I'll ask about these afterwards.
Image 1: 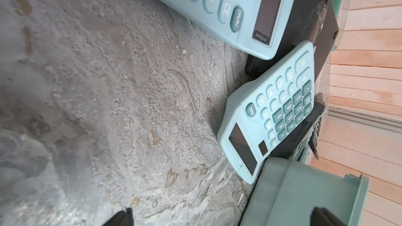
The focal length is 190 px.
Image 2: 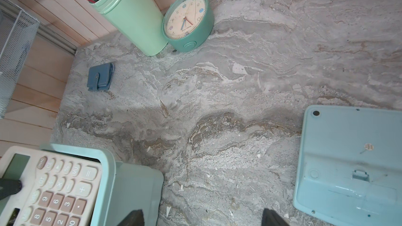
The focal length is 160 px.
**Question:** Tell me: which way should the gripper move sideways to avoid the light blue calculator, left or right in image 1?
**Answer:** left

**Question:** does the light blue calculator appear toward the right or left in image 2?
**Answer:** right

